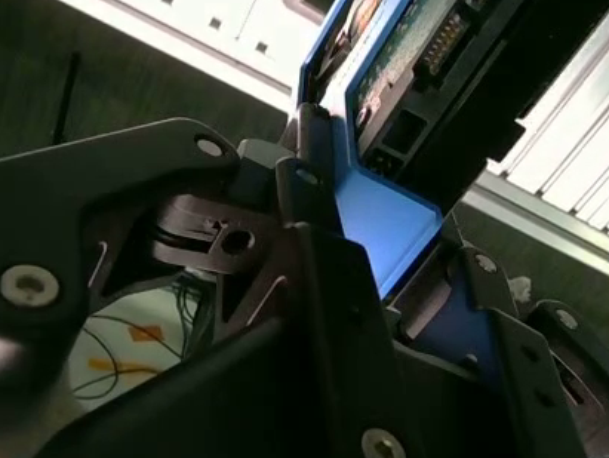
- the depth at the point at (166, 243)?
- I'd say 4.2 in.
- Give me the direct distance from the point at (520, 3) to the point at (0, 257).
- Looks like 3.9 in.
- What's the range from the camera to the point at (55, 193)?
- The depth is 3.3 in.
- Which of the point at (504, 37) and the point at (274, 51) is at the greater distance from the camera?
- It's the point at (274, 51).
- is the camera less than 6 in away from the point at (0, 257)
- yep
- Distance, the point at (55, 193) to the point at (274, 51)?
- Straight line: 16.0 in.
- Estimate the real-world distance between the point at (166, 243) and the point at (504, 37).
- ~3.0 in
